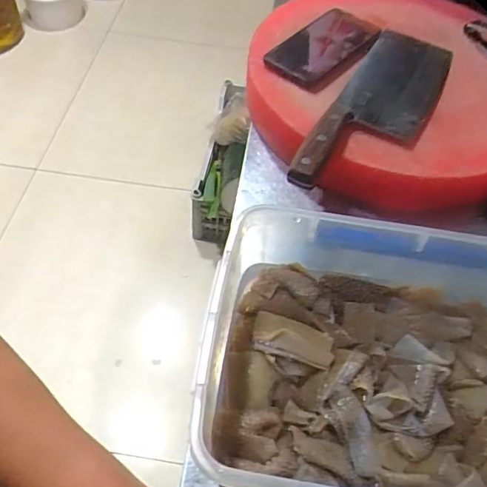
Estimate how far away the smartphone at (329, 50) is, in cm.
62.3
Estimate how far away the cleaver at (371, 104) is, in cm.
55.9
